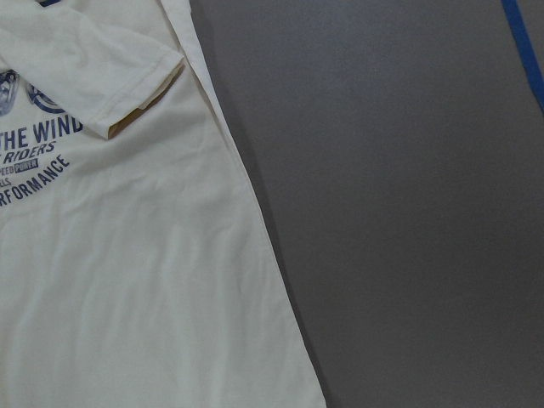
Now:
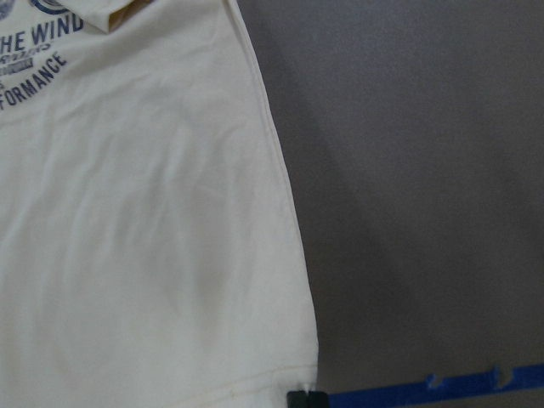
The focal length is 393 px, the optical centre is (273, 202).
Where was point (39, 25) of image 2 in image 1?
[40, 123]
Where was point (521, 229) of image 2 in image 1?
[448, 319]
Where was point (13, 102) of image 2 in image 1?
[20, 196]
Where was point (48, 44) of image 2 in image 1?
[51, 145]
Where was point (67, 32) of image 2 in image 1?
[68, 132]
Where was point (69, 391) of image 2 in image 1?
out of view
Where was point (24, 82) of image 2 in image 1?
[30, 179]
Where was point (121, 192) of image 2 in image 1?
[125, 282]
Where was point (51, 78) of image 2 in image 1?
[55, 176]
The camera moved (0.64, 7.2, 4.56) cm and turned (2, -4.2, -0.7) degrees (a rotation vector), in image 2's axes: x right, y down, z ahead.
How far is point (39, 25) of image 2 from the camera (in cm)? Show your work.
Match in image 1: (40, 123)
Lens distortion: small
Without the rotation = (40, 123) rotated by (-2, 4.2, 0.7) degrees = (80, 137)
Parallax in y = 137 - 25 = 112 px
Pixels from centre = 137 - 202 = -65 px
Depth = (focal length × move down - pixels from centre × move ahead) / parallax = (393 × 7.2 - (-65) × 4.56) / 112 = (2829.6 - (-296.4)) / 112 = 3126 / 112 = 27.9 cm
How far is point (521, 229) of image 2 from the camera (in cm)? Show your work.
Match in image 1: (448, 319)
Lens distortion: small
Without the rotation = (448, 319) rotated by (-2, 4.2, 0.7) degrees = (484, 341)
Parallax in y = 341 - 229 = 112 px
Pixels from centre = 341 - 202 = 139 px
Depth = (focal length × move down - pixels from centre × move ahead) / parallax = (393 × 7.2 - 139 × 4.56) / 112 = (2829.6 - 633.84) / 112 = 2195.76 / 112 = 19.6 cm
